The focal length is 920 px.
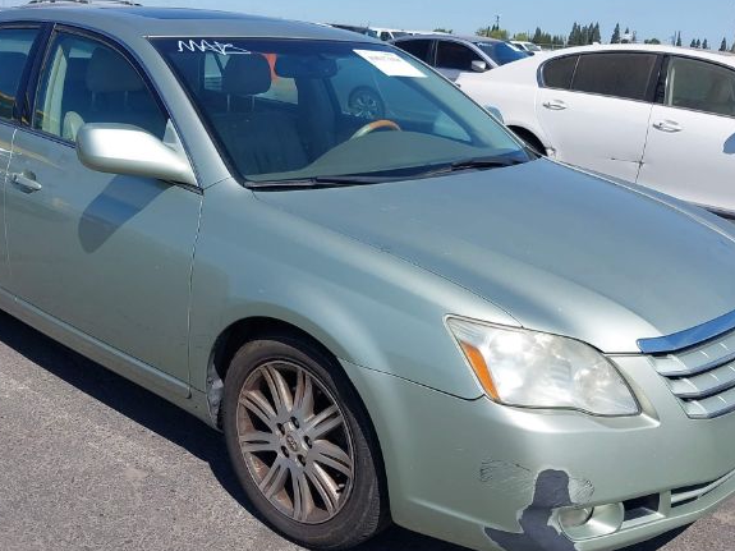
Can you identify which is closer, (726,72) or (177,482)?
(177,482)

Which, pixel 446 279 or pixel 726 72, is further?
pixel 726 72

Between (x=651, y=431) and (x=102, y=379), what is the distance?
2731 mm

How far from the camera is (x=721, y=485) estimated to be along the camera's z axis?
8.95 ft

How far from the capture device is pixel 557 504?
7.96 feet

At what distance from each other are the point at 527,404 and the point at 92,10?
271 centimetres

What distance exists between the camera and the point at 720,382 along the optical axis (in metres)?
2.64

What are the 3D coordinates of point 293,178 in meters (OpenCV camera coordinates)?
(-0.26, -0.34, 3.22)

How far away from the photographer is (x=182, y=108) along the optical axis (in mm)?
3291

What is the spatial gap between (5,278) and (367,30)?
808 inches

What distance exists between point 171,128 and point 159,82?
21 centimetres

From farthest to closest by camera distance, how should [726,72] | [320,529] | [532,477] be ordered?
[726,72], [320,529], [532,477]

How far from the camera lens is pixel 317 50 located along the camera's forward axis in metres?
3.96

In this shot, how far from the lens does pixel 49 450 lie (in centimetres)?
361

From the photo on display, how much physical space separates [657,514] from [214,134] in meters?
1.91

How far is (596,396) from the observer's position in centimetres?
246

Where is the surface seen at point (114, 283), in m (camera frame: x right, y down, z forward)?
(-0.93, 0.03, 3.39)

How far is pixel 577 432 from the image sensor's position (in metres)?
2.41

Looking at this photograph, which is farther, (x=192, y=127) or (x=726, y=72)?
(x=726, y=72)

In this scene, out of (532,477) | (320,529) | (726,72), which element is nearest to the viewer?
(532,477)

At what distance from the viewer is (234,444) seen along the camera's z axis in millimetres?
3155

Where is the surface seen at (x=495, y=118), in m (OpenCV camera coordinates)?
(0.61, -0.75, 4.42)

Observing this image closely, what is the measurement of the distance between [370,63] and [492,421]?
2.19m
